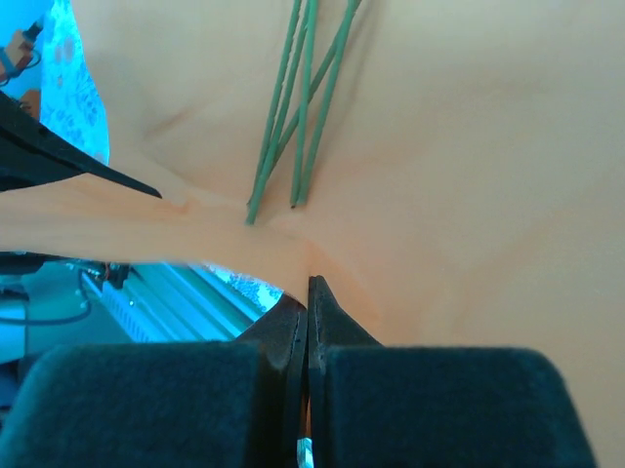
Seen from the camera, the paper at [469, 195] lies at a depth of 21.2 centimeters.
Judging by eye, the point at [390, 133] is 23.8 centimeters from the camera.
The photo places the stems at [293, 117] at a depth of 27.6 centimeters.
Of the two, the point at [517, 250] and the point at [274, 179], the farther is the point at [274, 179].
